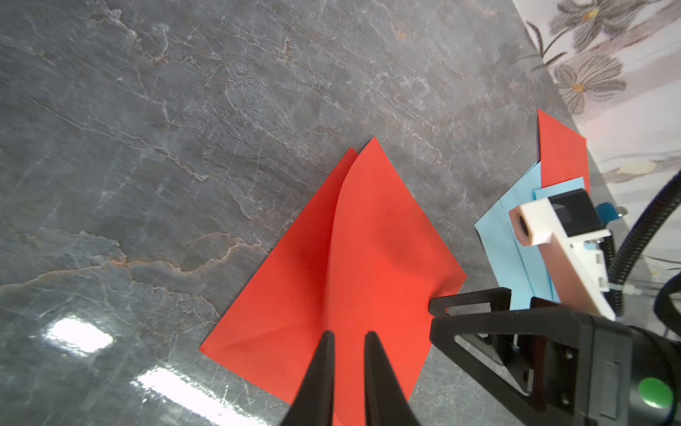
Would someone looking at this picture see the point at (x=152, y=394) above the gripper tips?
No.
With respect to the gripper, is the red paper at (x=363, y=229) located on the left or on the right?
For the red paper at (x=363, y=229), it's right.
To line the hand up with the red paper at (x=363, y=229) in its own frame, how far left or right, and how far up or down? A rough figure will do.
It's 1 inch right and 1 inch down in the gripper's frame.
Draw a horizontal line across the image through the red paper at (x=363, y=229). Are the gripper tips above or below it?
In the image, the gripper tips are below the red paper at (x=363, y=229).
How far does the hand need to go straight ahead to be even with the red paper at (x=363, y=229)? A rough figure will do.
Around 5 inches forward.
